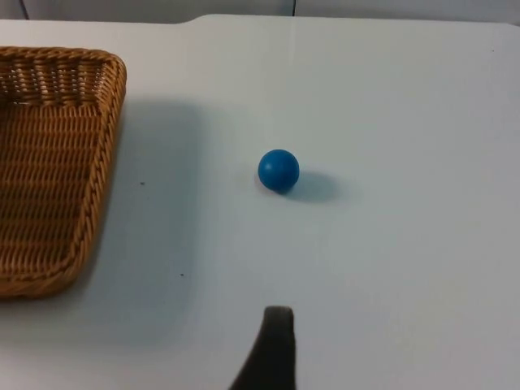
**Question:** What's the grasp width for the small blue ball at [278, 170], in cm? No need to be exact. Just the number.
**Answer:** 4

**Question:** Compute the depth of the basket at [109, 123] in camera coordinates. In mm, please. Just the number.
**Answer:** 486

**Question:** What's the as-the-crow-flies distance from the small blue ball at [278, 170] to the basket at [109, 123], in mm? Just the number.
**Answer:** 172

